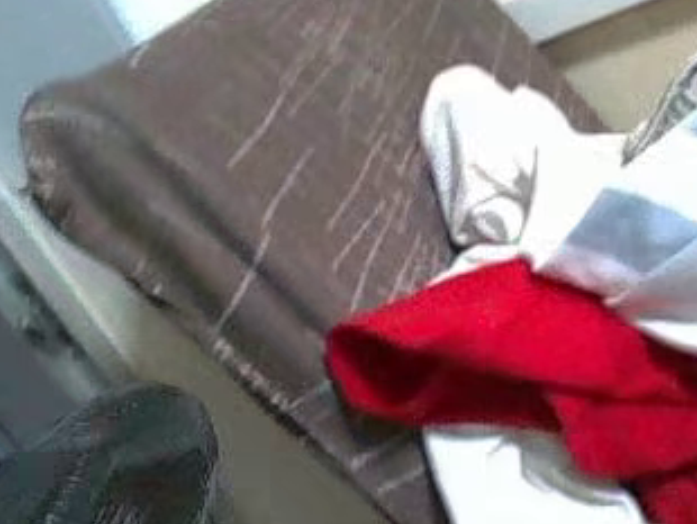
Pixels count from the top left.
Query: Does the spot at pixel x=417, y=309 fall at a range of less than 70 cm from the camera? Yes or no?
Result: yes
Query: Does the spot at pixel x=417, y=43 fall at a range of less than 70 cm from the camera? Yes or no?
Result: yes
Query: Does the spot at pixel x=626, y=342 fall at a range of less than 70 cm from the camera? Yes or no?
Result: yes
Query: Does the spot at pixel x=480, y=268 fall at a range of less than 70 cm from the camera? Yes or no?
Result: yes
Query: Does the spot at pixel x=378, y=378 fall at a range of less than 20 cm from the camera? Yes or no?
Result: no
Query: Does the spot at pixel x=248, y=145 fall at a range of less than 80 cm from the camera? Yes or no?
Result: yes
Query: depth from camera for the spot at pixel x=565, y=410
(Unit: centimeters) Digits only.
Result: 29.4
